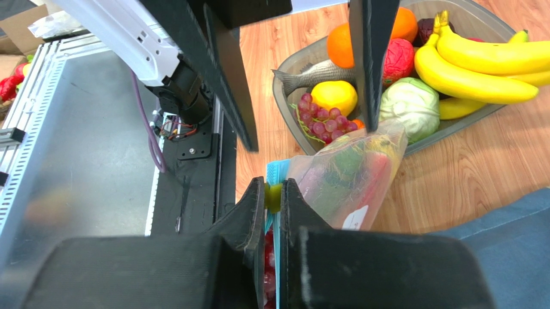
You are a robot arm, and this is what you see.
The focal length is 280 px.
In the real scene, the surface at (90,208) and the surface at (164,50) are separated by 35.3 centimetres, point to point.
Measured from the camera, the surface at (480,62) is 35.1 centimetres away.
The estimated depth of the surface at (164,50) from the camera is 41.8 centimetres.
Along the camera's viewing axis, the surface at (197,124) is 55.2 centimetres out.
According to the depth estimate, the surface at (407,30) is 45.0 centimetres from the camera.
